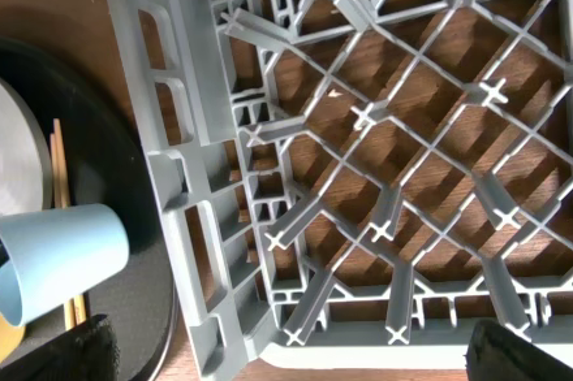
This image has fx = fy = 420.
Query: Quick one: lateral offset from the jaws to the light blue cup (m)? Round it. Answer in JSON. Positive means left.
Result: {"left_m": 0.16}
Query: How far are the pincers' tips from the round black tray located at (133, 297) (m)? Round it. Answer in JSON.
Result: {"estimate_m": 0.31}
